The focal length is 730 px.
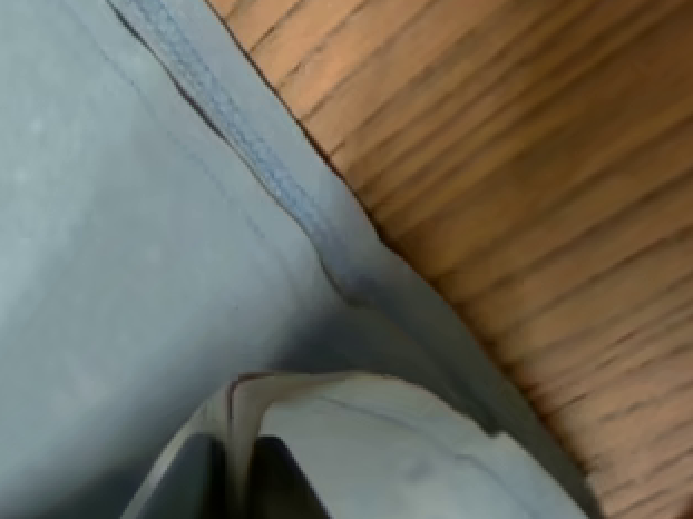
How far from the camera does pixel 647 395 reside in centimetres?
18.5

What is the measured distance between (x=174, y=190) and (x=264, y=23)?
0.048 meters

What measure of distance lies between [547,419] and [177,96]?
4.77 inches

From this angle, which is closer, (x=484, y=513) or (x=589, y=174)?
(x=589, y=174)

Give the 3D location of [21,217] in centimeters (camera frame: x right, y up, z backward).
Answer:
(-9.0, 1.1, -18.8)

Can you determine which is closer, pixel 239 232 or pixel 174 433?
pixel 239 232

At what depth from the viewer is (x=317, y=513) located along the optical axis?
72 millimetres

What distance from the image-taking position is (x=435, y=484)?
0.194 m

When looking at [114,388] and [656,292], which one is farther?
[114,388]

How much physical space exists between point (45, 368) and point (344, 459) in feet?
0.293

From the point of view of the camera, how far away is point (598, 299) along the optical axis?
0.586 ft

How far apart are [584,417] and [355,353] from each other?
0.057 m

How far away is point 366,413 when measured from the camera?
18.8 cm

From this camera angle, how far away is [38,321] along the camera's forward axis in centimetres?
19.8

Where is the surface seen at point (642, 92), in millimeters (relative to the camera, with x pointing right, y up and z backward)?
(62, 36, -162)

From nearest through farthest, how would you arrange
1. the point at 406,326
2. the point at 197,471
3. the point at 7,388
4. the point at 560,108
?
the point at 197,471, the point at 560,108, the point at 406,326, the point at 7,388

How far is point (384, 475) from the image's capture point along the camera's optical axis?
19.3 centimetres

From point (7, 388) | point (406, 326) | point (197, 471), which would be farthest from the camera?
point (7, 388)

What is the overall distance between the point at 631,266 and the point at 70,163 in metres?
0.139

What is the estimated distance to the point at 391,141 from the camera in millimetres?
171

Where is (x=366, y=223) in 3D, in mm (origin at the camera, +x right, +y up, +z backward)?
(4, 9, -178)

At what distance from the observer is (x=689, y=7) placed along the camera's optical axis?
0.156 m
